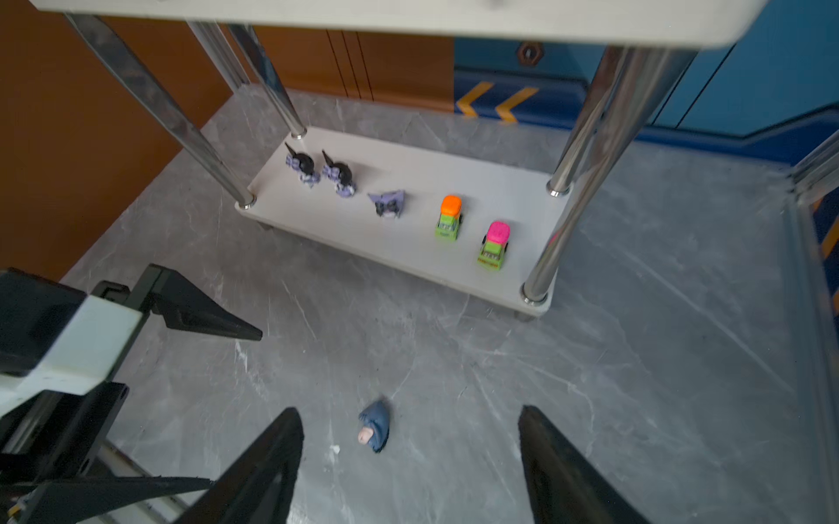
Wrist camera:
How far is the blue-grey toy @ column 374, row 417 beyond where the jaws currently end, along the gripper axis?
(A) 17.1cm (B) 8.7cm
(A)
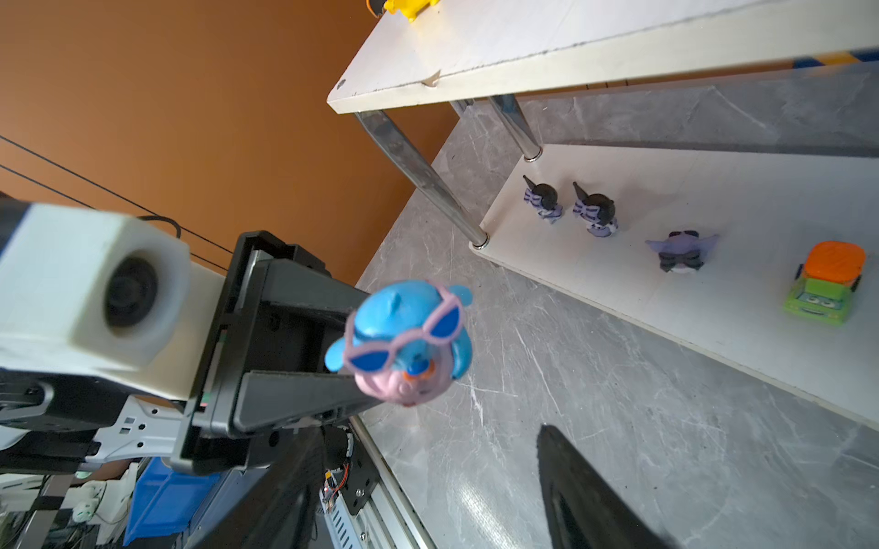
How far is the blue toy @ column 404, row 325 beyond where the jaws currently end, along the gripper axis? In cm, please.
0.7cm
